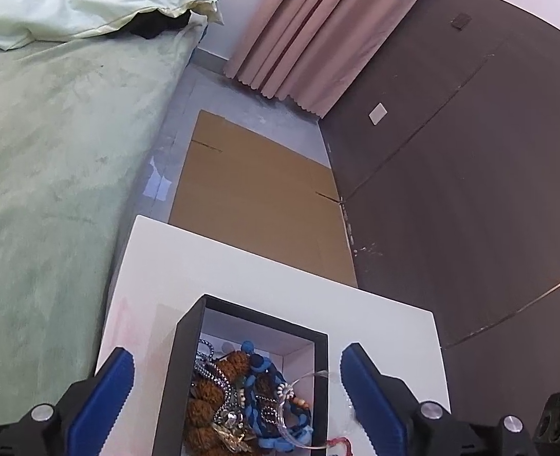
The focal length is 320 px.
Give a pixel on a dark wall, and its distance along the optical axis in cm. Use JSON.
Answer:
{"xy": [495, 168], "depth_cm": 75.5}

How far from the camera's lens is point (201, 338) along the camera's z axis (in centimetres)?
23.2

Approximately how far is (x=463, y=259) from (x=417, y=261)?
0.547 feet

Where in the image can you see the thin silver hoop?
(290, 412)

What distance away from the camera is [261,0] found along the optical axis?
4.126 feet

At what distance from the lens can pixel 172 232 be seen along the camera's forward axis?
0.279 m

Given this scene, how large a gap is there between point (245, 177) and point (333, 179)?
0.511 meters

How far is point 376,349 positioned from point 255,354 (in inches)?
7.50

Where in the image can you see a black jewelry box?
[169, 394]

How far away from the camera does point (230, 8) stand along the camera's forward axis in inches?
50.20

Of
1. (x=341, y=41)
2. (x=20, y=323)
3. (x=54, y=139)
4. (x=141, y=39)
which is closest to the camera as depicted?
(x=20, y=323)

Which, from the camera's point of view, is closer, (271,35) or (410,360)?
(410,360)

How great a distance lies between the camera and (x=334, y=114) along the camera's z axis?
65.57 inches

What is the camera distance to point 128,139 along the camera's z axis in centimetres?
32.9

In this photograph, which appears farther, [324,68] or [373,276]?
[324,68]

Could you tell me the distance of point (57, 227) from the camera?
0.712 feet

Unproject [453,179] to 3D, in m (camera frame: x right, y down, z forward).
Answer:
(0.553, -0.165, 0.890)

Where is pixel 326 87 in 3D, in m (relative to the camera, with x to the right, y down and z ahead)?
(0.262, -0.744, 1.557)

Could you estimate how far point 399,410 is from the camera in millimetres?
72

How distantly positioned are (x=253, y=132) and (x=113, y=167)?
1124 millimetres
